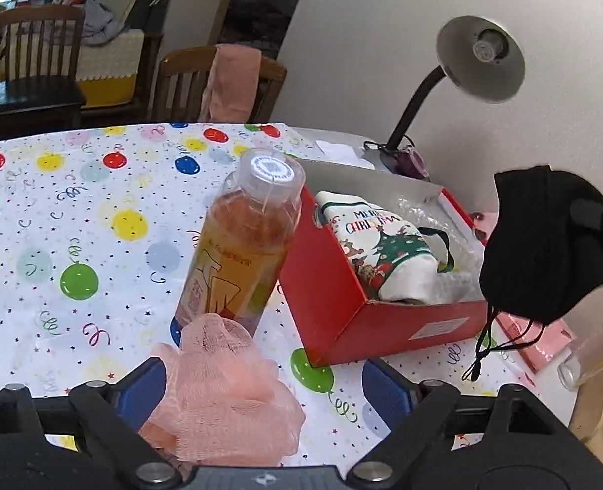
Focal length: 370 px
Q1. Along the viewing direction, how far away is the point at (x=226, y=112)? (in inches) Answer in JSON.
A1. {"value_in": 43}

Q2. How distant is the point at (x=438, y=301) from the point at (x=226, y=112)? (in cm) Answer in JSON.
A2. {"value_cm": 97}

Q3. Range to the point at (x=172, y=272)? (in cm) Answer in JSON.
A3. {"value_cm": 37}

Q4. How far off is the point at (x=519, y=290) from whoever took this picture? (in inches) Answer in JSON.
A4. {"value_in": 10}

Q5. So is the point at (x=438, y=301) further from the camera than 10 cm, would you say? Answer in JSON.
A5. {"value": true}

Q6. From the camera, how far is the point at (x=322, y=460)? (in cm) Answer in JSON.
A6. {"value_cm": 28}

